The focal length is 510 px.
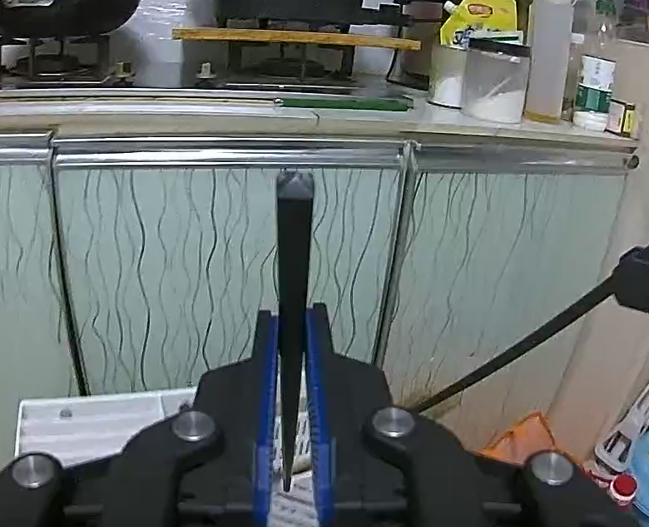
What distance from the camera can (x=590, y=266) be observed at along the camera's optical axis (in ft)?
2.73

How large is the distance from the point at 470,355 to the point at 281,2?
65.5 centimetres

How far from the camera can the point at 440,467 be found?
0.07 meters

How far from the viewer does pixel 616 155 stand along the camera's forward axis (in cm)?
74.5

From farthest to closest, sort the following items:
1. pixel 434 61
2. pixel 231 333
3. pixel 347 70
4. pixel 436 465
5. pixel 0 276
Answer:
1. pixel 347 70
2. pixel 434 61
3. pixel 231 333
4. pixel 0 276
5. pixel 436 465

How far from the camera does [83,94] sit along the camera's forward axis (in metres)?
0.60

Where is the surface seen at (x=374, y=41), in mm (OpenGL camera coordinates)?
(82, 345, -746)

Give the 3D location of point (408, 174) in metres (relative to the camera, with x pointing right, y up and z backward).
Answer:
(0.109, 0.113, -0.651)

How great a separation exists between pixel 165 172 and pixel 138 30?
24.30 inches

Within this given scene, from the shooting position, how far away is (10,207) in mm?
552

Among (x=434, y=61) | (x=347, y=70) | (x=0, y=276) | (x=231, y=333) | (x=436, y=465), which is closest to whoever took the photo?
(x=436, y=465)

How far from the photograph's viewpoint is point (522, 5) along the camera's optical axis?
86.3cm

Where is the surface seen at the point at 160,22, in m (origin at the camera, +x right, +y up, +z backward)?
(-0.362, 0.530, -1.003)

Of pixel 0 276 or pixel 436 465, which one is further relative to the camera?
pixel 0 276

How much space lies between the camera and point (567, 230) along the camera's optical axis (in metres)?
0.78

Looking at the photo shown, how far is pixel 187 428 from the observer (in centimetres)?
7.7

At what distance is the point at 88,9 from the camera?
2.184 feet

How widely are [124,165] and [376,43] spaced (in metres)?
0.43

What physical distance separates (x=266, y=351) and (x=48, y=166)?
560 mm

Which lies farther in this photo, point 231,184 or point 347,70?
point 347,70

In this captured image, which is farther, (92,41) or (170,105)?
(92,41)

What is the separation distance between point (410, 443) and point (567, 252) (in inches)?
32.40

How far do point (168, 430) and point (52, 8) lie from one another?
0.77 metres
